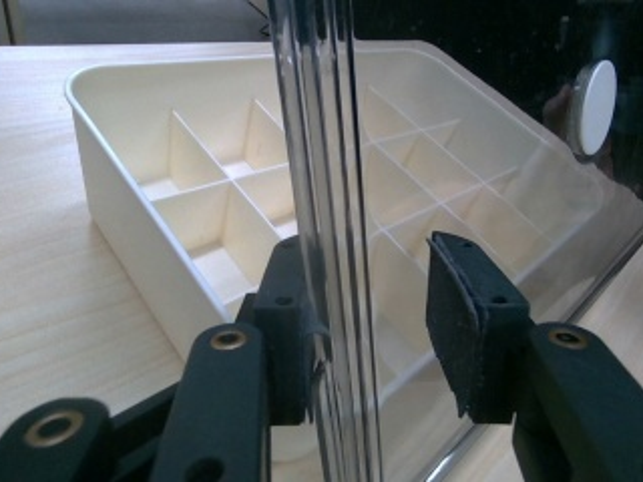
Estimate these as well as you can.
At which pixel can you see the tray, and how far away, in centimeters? (155, 159), 25.9cm
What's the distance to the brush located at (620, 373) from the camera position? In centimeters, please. No brush visible.
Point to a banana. Banana not found.
